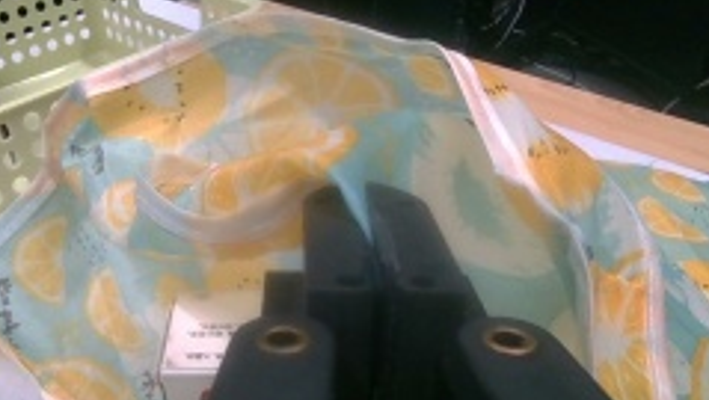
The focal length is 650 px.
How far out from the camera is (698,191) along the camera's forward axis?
1.084 feet

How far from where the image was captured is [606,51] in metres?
1.876

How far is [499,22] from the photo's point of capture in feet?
6.488

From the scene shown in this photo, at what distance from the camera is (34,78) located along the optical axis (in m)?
0.496

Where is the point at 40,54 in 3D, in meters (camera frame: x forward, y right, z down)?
(0.497, -0.250, -0.116)

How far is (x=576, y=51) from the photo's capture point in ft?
6.431

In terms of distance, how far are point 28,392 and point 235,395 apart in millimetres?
236

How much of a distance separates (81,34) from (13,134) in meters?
0.246

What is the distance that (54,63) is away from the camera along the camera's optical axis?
1.663 ft

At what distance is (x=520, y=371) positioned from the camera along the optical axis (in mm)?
67

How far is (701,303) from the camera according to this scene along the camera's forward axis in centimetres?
26.4

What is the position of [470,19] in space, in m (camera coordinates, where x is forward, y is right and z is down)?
(1.935, 0.335, -0.530)

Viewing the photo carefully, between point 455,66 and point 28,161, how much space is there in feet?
0.834

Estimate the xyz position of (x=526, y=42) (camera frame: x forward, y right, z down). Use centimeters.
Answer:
(201.7, 51.9, -47.8)

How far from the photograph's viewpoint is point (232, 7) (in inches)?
15.96
